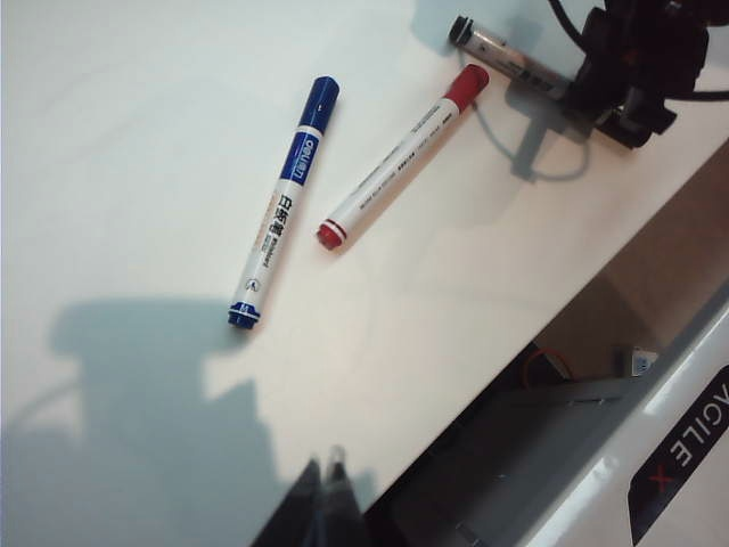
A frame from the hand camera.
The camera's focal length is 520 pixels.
Should the gripper translate right or left in the image frame to increase separation from the blue marker seen at x=244, y=312? Answer: right
Moving the blue marker seen at x=244, y=312 toward the red cap seen at x=472, y=80: is that a move to the left or to the right in this view? Answer: right
In the image, which vertical direction moves the gripper toward the red cap seen at x=472, y=80? Answer: up
